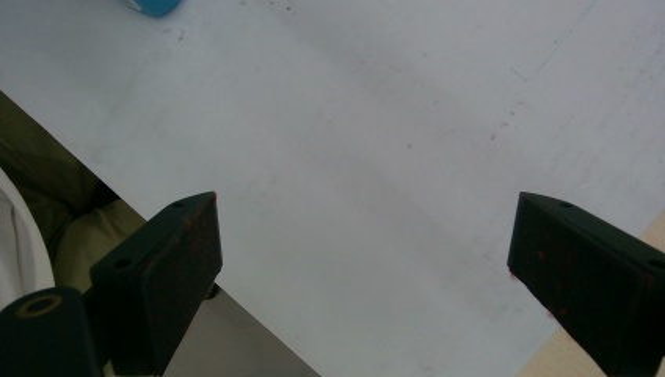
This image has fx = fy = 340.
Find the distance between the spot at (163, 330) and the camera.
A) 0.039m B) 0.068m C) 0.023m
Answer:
B
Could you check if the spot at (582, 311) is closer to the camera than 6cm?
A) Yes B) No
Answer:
B
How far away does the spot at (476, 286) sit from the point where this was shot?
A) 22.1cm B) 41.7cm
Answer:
A
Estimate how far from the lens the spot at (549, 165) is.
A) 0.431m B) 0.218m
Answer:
B
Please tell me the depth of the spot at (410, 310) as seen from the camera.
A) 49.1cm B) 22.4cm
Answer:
B
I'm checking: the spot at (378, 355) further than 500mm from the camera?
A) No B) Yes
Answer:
A
